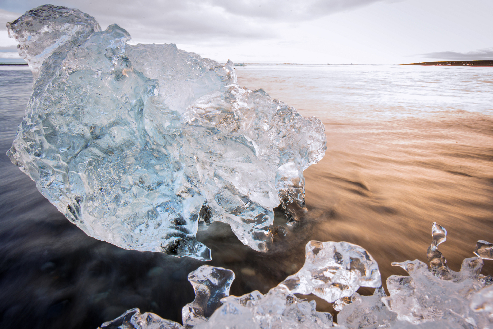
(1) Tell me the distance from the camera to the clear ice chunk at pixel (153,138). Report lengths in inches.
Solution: Approx. 24.3 inches.
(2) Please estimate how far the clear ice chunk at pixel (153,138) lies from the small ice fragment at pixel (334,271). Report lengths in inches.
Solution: Approx. 18.1 inches.
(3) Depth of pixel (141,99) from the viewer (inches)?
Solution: Approx. 23.5 inches.
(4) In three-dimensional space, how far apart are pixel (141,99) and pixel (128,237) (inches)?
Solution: Approx. 11.7 inches.
